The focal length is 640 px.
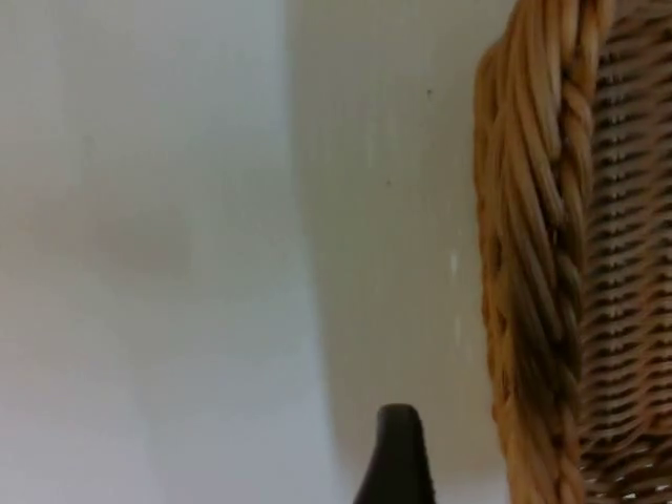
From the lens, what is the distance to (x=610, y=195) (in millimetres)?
188

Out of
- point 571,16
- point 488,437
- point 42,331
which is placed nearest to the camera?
point 571,16

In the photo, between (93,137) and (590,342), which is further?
(590,342)

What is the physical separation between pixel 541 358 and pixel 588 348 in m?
0.052

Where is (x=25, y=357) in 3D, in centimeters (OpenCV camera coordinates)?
(-8.4, 2.5, 17.3)

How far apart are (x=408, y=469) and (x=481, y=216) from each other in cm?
11.4

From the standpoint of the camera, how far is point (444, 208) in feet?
0.629

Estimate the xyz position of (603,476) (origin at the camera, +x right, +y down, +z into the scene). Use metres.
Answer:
(0.088, 0.071, 0.216)

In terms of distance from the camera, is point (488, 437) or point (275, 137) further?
point (488, 437)

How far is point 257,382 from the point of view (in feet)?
0.631

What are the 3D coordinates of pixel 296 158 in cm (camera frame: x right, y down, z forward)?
(-1.2, -2.9, 17.7)

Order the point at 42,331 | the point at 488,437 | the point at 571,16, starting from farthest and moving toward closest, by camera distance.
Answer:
the point at 488,437
the point at 42,331
the point at 571,16

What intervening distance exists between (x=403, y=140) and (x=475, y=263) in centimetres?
4.5

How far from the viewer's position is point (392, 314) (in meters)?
0.197

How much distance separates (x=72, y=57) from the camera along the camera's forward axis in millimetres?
158

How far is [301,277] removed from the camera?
0.614 ft

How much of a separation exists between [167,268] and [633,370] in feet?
0.487

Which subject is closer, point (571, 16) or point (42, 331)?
point (571, 16)

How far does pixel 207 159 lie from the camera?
17.2 centimetres

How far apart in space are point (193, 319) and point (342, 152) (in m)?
0.063

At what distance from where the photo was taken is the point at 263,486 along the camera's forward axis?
0.203 m

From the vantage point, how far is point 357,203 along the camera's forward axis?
7.27 inches

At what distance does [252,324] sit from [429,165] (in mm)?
69
